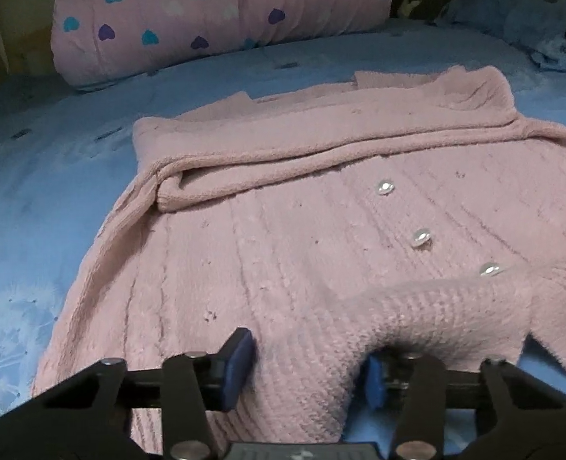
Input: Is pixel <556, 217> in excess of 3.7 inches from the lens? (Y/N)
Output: Y
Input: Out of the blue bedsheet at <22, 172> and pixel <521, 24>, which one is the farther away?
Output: pixel <521, 24>
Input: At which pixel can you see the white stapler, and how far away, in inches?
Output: not in the image
